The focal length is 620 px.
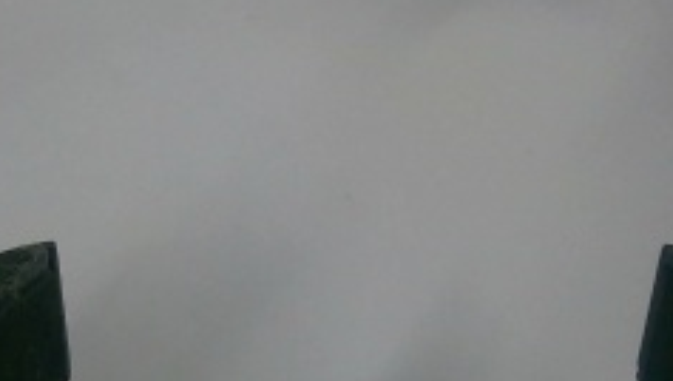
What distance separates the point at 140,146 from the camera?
21.2 cm

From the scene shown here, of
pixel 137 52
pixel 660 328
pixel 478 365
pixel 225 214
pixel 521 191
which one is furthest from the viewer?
pixel 137 52

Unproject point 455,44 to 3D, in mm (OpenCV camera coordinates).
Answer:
(52, -64, 278)

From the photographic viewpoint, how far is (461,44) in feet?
0.914

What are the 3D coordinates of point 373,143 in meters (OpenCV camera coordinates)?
(0.013, -0.017, 0.229)

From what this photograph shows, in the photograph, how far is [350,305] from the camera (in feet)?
0.599

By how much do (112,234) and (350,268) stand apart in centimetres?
7.5

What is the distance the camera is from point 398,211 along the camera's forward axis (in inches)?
8.24

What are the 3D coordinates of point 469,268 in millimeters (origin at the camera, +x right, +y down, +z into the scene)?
(42, 25, 198)

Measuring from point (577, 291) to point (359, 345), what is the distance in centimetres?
7.5

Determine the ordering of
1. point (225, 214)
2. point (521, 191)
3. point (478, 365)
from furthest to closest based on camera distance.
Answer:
point (521, 191) > point (225, 214) > point (478, 365)

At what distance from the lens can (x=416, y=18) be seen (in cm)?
28.7

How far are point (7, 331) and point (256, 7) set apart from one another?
0.228m

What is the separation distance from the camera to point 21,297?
2.89 inches

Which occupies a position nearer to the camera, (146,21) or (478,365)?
(478,365)

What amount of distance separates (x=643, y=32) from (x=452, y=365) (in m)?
0.210

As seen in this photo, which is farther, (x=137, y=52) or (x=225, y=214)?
(x=137, y=52)

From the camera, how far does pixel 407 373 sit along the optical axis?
6.72 inches

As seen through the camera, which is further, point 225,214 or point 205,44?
point 205,44

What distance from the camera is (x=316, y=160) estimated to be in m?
0.220

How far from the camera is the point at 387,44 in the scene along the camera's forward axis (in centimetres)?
27.1

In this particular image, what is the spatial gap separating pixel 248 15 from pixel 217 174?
0.309 feet

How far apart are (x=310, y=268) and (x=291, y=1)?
0.143 metres
